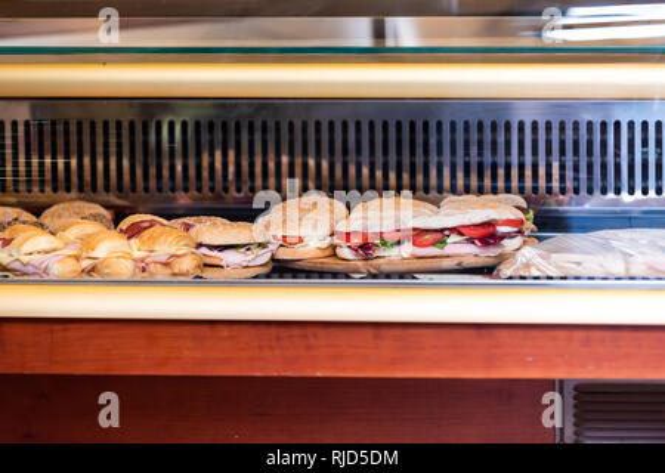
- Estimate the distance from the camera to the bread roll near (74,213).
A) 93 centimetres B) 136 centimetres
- B) 136 centimetres
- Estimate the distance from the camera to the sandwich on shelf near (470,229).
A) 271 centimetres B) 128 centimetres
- B) 128 centimetres
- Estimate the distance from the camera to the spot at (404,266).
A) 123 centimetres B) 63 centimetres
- A) 123 centimetres
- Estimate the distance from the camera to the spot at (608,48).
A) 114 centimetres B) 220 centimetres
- A) 114 centimetres
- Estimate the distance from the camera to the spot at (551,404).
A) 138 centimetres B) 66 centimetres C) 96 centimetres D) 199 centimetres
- A) 138 centimetres
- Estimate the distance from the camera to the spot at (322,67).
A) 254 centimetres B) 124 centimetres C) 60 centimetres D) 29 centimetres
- B) 124 centimetres
